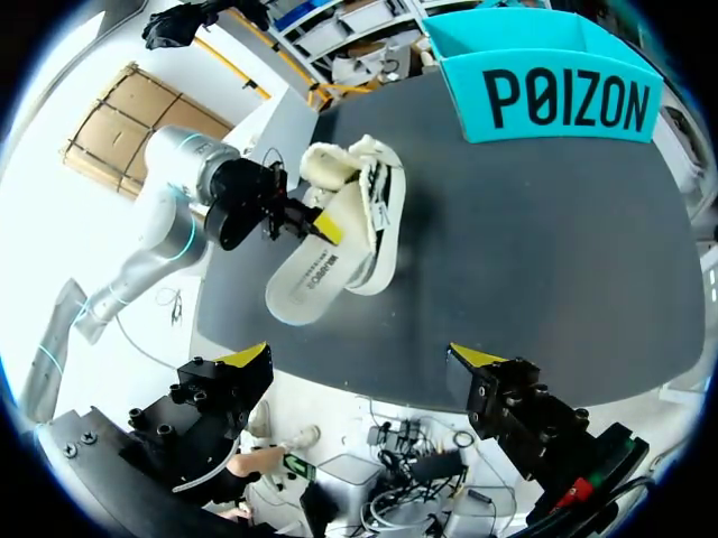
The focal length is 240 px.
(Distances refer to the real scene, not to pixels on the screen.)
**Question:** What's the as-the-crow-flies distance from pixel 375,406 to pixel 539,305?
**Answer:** 35.3 in

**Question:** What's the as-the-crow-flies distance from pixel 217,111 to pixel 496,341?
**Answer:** 77.6 in

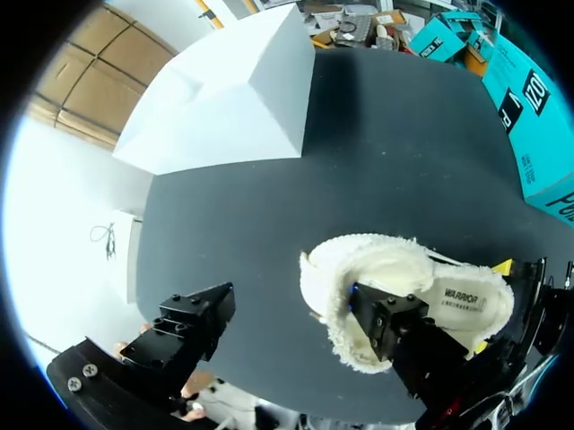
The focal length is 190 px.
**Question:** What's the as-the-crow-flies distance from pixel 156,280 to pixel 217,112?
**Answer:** 14.1 in

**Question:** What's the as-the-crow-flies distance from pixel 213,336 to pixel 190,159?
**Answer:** 11.7 in

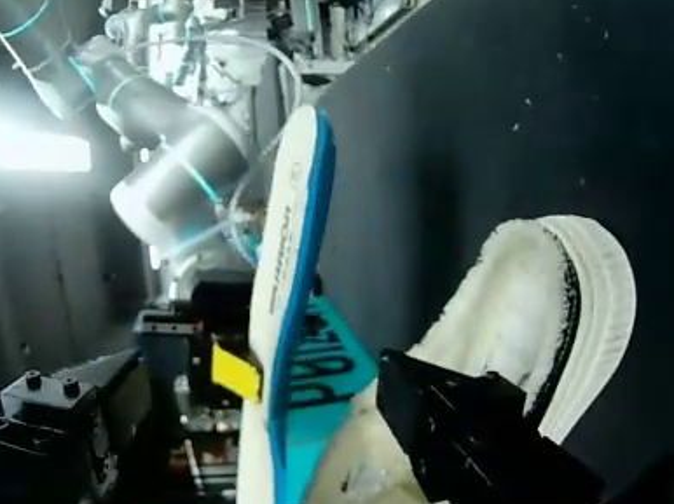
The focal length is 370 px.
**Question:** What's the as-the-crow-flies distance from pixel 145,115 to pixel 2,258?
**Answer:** 124.2 in

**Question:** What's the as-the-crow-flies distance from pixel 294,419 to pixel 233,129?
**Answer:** 12.7 in

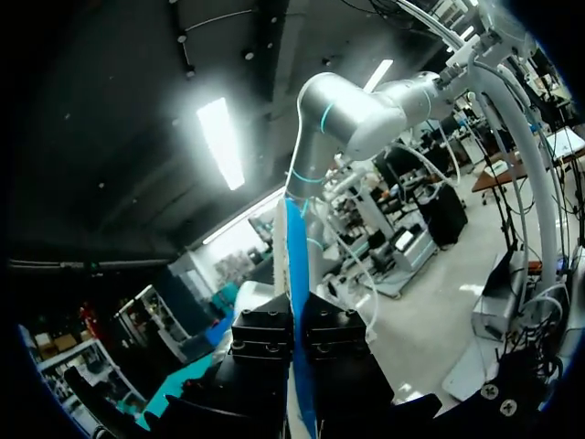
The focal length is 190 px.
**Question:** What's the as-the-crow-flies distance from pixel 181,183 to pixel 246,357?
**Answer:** 149.8 in

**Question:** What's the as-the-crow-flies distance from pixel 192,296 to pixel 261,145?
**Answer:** 120.6 in

